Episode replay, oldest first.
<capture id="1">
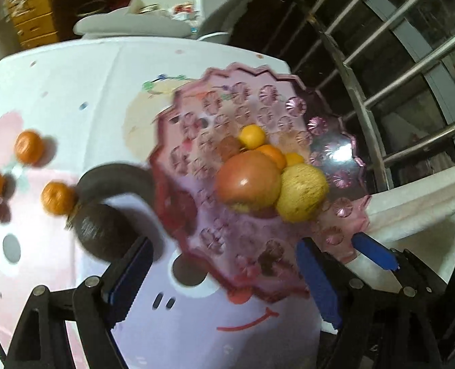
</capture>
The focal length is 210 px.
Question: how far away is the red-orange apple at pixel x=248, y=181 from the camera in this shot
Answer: 0.196 m

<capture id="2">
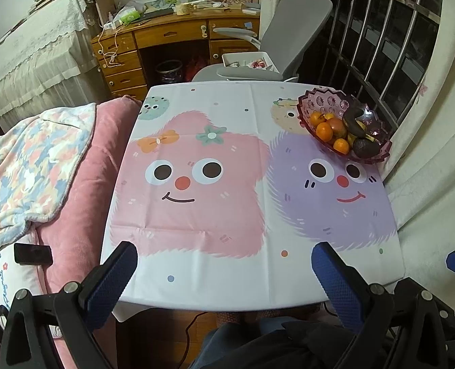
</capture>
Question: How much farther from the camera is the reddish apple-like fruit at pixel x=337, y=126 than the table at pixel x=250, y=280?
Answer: 0.100 m

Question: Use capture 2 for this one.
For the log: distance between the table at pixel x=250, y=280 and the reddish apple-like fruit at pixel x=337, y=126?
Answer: 0.393 m

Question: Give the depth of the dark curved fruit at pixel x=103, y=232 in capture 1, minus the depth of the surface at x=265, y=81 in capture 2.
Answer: -0.476 m

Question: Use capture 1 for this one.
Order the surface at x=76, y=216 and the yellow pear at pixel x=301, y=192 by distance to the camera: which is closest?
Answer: the surface at x=76, y=216

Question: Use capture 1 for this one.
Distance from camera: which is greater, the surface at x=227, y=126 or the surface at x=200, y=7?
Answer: the surface at x=200, y=7

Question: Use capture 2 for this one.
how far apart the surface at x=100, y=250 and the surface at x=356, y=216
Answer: 0.717 m

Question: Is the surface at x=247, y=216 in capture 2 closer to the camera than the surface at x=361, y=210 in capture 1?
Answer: no

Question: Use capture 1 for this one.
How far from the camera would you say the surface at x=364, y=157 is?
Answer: 0.329 m

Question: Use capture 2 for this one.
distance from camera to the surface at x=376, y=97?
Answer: 0.531 m

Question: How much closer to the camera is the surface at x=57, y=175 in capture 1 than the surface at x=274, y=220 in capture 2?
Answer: 0.202 m

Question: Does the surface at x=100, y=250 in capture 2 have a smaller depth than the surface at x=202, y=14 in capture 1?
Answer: no

